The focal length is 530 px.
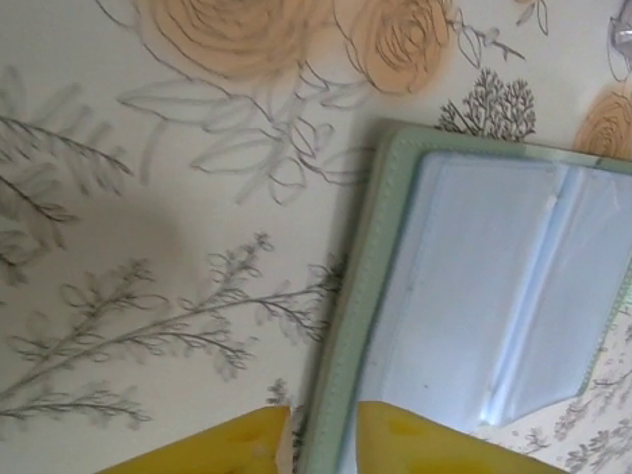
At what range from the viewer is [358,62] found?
11.2 centimetres

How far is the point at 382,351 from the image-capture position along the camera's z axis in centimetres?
13.8

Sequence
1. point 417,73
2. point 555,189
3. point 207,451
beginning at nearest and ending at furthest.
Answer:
point 207,451
point 417,73
point 555,189

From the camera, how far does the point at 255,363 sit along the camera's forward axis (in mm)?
124

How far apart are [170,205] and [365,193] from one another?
48 millimetres

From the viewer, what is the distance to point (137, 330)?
10.3cm

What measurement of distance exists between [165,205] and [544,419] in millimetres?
210

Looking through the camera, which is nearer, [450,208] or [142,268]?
[142,268]

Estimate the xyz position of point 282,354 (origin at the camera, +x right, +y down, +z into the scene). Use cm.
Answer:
(-0.8, 2.9, 12.9)

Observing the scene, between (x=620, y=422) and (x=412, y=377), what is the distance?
223mm

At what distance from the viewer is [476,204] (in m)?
0.138

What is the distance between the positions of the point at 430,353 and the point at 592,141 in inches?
3.70

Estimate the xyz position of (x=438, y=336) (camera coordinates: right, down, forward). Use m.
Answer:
(0.035, 0.029, 0.150)

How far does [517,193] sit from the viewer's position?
0.149 meters

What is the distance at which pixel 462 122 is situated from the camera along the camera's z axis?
0.449 feet

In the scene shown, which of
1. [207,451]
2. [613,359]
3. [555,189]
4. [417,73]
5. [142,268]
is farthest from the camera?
[613,359]

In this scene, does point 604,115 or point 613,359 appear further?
point 613,359

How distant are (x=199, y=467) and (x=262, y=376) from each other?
0.183 ft

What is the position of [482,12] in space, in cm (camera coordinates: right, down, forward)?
(4.1, -5.5, 12.8)

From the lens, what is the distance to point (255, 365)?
125 mm

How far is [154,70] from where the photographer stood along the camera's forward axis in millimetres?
89

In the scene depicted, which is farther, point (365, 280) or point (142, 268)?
point (365, 280)

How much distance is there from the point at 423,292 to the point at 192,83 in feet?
0.261
